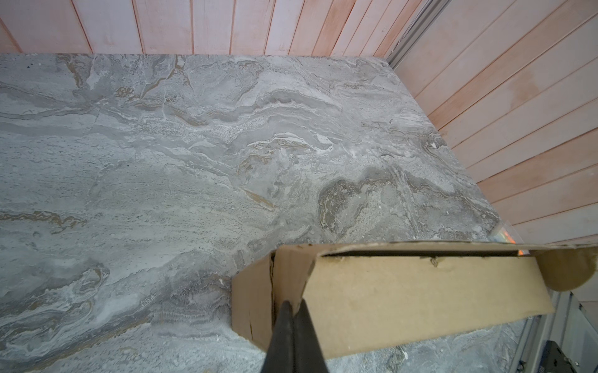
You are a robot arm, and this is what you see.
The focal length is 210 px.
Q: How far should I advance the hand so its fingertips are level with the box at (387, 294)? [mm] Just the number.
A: 30
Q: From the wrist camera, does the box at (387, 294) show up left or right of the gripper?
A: right
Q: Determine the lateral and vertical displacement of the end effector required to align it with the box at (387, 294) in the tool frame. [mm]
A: right by 62; down by 27
